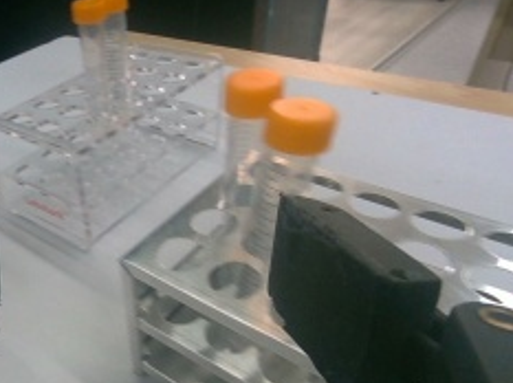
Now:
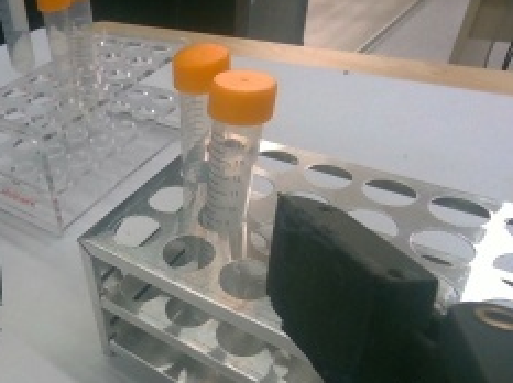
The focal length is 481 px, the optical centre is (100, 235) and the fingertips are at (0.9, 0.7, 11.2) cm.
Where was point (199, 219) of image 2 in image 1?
[244, 244]
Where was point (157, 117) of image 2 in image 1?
[187, 133]
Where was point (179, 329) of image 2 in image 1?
[215, 353]
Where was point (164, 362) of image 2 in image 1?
[192, 382]
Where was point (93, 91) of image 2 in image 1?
[126, 105]
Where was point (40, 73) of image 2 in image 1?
[72, 85]
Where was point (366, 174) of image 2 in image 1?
[414, 205]
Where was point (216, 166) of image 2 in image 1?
[266, 192]
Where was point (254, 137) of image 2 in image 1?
[308, 166]
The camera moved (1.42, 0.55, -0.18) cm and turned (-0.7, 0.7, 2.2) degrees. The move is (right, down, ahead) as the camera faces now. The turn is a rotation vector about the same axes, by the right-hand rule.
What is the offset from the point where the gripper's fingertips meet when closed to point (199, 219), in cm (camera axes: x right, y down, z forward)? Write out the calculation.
Same point in image 1: (244, 244)
Lens distortion: small
With the camera's turn undone = (244, 244) rotated by (0.7, -0.7, -2.2) degrees = (238, 233)
Disparity in x = 238 - 199 = 39 px
Pixels from centre = 238 - 100 = 138 px
Depth = (focal length * move right - pixels from centre * move ahead) / disparity = (481 * 1.42 - 138 * (-0.18)) / 39 = (683.02 - (-24.84)) / 39 = 707.86 / 39 = 18.2 cm
Right of the camera = (x - centre x) * depth / focal length = (199 - 100) * 18.2 / 481 = 3.7 cm
Down from the camera = (y - centre y) * depth / focal length = (219 - 235) * 18.2 / 481 = -0.6 cm
From the fingertips = (right, down, depth) - fingertips = (3.7, -0.6, 18.2) - (0.9, 0.7, 11.2) = (2.8, -1.3, 7.0) cm
Is that point where the fingertips would close? no
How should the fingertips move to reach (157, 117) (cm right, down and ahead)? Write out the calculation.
Same point in image 1: (187, 133)
Lens distortion: small
With the camera's turn undone = (187, 133) rotated by (0.7, -0.7, -2.2) degrees = (177, 124)
Disparity in x = 177 - 157 = 20 px
Pixels from centre = 177 - 100 = 77 px
Depth = (focal length * move right - pixels from centre * move ahead) / disparity = (481 * 1.42 - 77 * (-0.18)) / 20 = (683.02 - (-13.86)) / 20 = 696.88 / 20 = 34.8 cm
Right of the camera = (x - centre x) * depth / focal length = (157 - 100) * 34.8 / 481 = 4.1 cm
Down from the camera = (y - centre y) * depth / focal length = (117 - 235) * 34.8 / 481 = -8.5 cm
From the fingertips = (right, down, depth) - fingertips = (4.1, -8.5, 34.8) - (0.9, 0.7, 11.2) = (3.2, -9.2, 23.6) cm
Is that point where the fingertips would close? no
